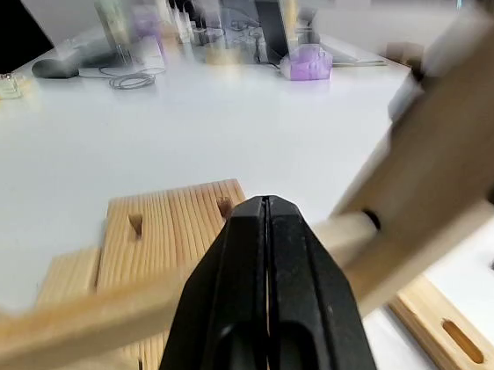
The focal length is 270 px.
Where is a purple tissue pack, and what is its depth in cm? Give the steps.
Pixel: (308, 63)
Edge pixels: (280, 62), (331, 62)
Span in the image = 331 - 280 = 51 px
Physical span ~ 13.5 cm
Distance from the camera = focal length * physical span / span in the image = 270 * 13.5 / 51 = 71.5 cm
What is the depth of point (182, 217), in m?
0.257
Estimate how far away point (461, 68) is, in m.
0.077
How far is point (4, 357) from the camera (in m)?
0.067
